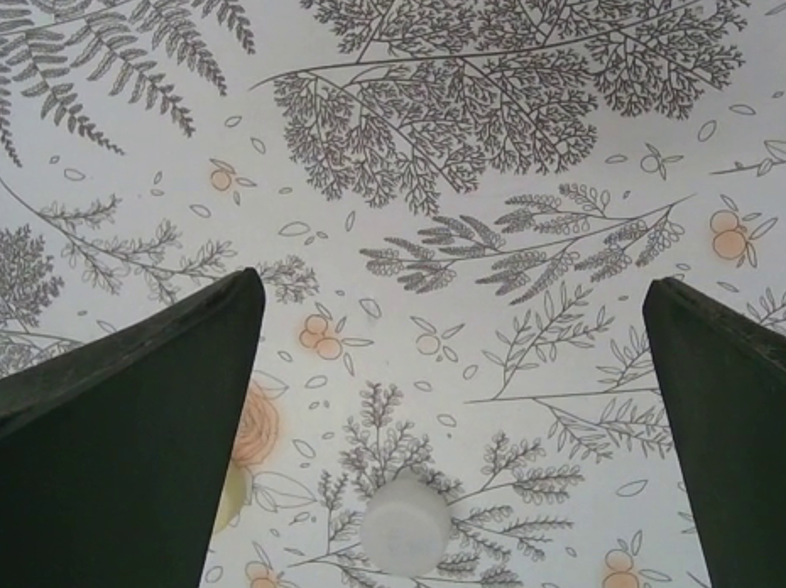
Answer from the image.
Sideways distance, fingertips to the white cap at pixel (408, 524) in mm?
left: 16 millimeters

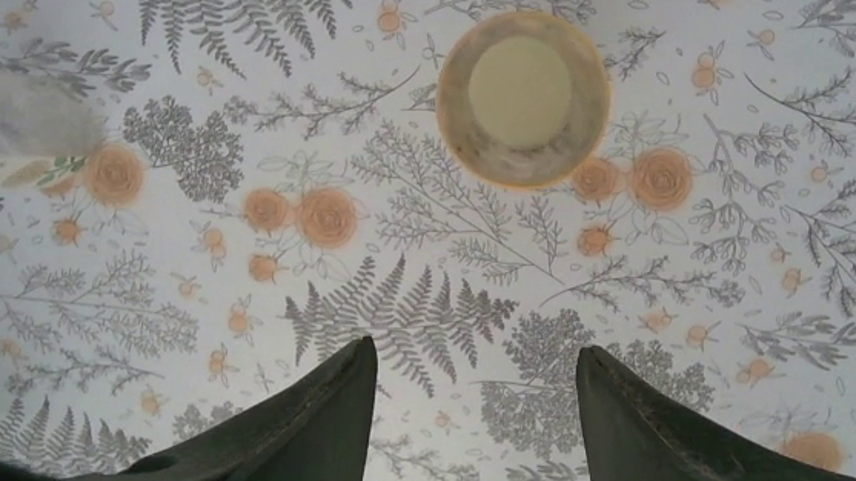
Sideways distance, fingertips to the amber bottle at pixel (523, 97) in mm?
right: 13 millimeters

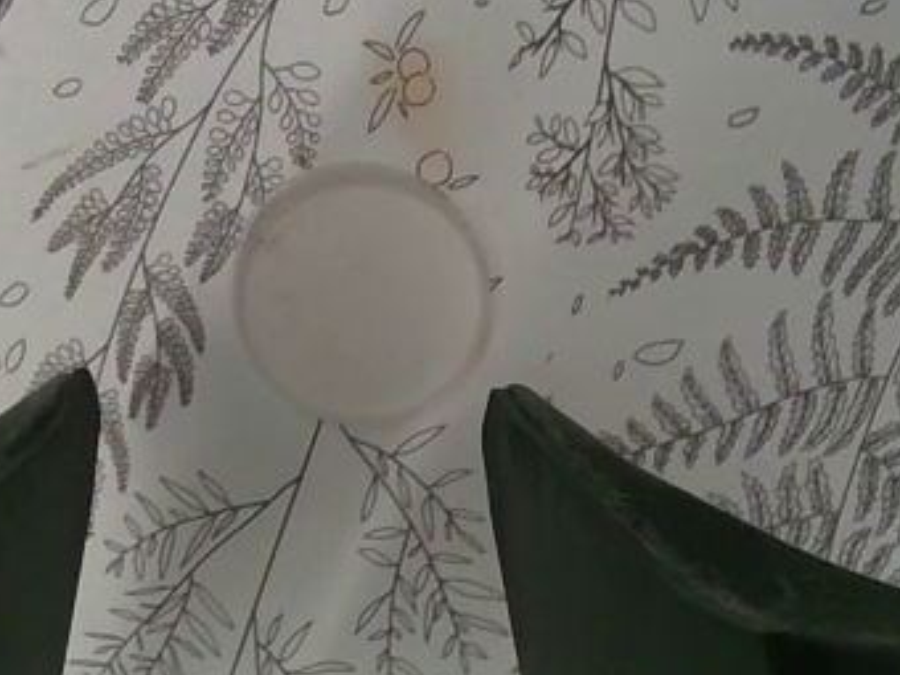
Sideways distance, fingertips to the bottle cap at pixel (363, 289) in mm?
right: 12 millimeters

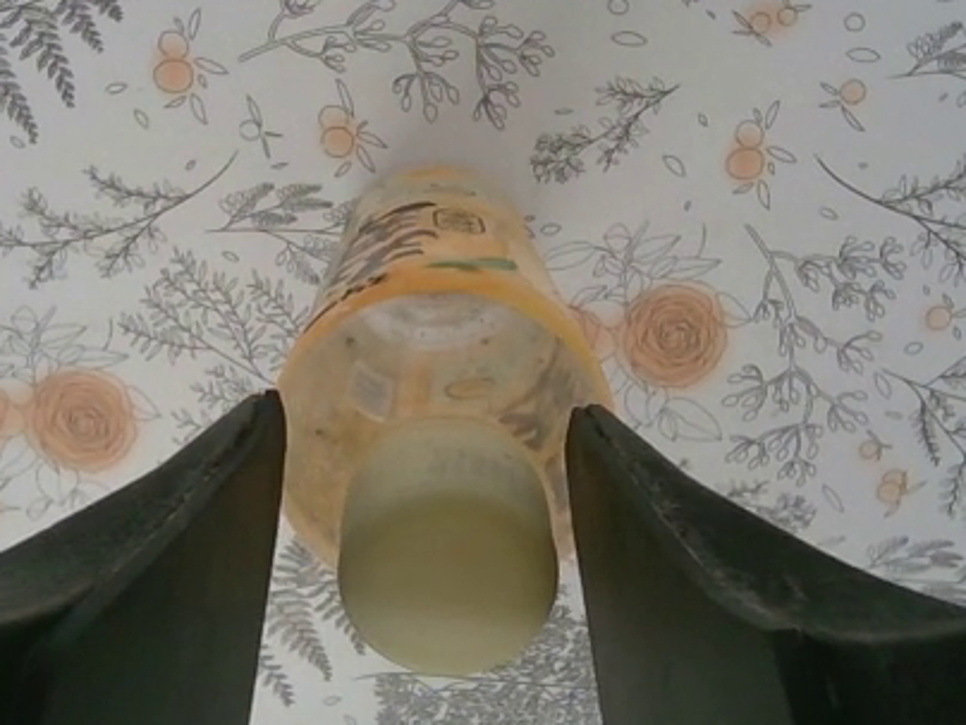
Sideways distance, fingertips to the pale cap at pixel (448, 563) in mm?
right: 4 millimeters

